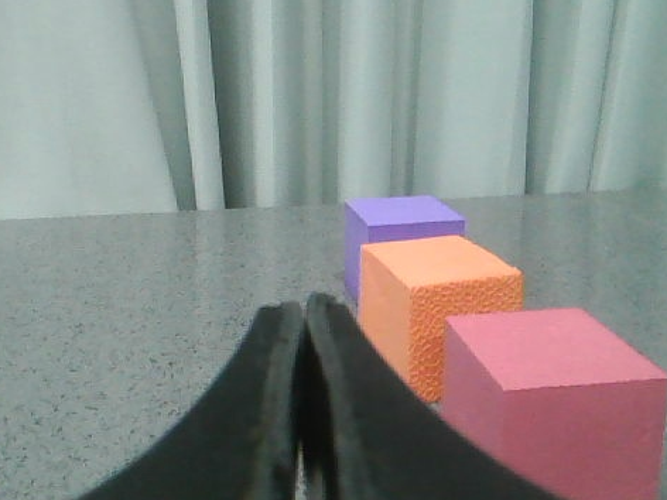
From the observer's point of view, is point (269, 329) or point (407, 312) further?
point (407, 312)

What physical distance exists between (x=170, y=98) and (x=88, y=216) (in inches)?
5.34

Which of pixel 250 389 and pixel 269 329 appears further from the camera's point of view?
pixel 269 329

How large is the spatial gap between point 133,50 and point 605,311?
1.446ft

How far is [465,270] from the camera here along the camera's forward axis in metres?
0.341

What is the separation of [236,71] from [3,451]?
44.1cm

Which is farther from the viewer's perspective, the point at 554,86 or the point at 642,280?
the point at 554,86

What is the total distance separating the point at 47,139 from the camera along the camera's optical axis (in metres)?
0.618

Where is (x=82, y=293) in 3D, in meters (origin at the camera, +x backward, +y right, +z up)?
(-0.467, -0.170, -0.029)

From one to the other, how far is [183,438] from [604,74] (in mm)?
716

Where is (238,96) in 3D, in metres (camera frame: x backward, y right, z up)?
(-0.662, -0.093, 0.149)

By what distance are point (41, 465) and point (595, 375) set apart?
8.61 inches

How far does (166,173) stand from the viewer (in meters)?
0.652

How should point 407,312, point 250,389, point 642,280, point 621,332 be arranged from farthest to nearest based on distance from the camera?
point 642,280
point 621,332
point 407,312
point 250,389

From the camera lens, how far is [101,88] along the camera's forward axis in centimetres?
61.0

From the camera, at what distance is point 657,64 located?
71.1 centimetres

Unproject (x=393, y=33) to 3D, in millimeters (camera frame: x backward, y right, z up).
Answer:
(-661, 59, 210)

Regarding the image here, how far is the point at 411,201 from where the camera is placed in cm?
46.5

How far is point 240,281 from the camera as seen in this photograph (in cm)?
48.6

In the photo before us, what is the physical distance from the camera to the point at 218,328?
41.4 centimetres

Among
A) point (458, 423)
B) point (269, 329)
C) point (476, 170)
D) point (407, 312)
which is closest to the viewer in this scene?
point (269, 329)

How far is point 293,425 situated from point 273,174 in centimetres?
59.0

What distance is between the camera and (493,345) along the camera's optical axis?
0.268 metres
